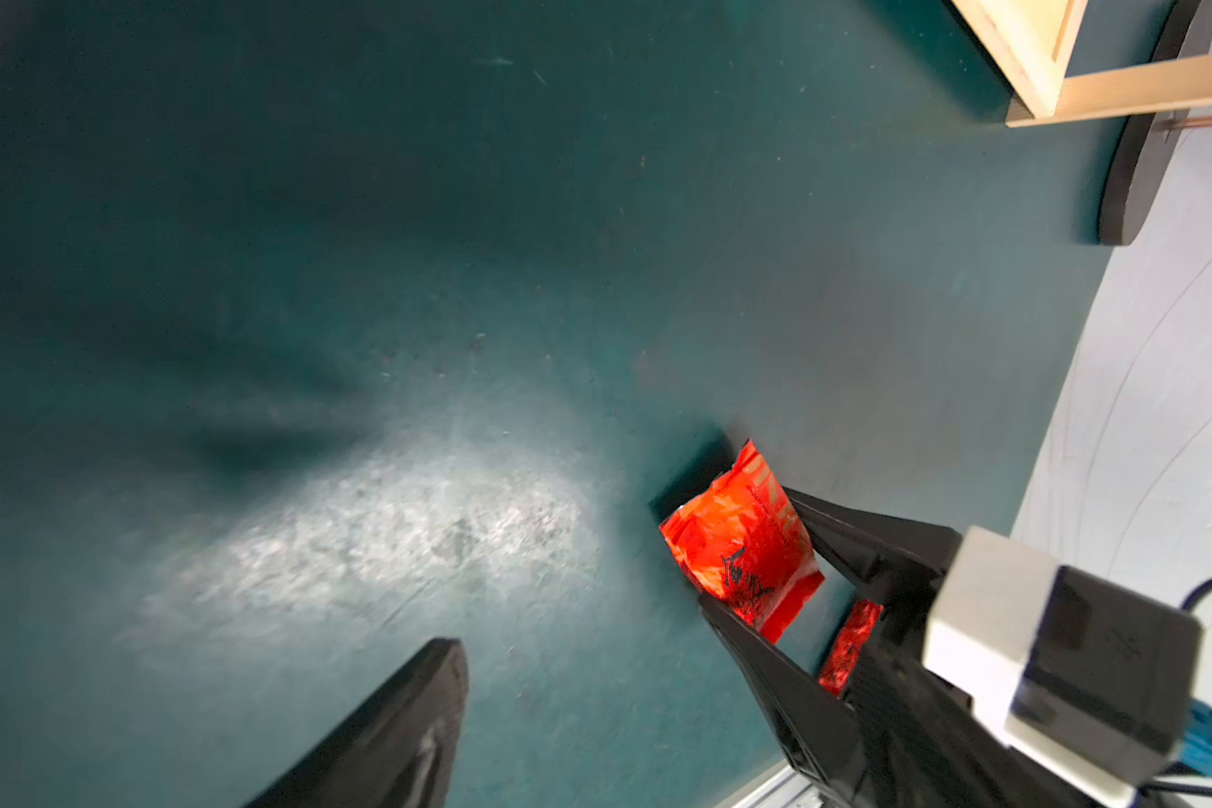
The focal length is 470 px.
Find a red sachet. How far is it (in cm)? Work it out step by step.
Location: (736, 535)
Endpoints: (707, 592), (795, 511)
Apparent span = √((795 - 707)² + (592 - 511)²) = 120 px
True span ≈ 5.0 cm
Distance from the camera = focal length × true span / apparent span = 470 × 5.0 / 120 = 19.6 cm
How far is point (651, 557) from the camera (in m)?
0.198
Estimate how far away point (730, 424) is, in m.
0.206
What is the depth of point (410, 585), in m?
0.138
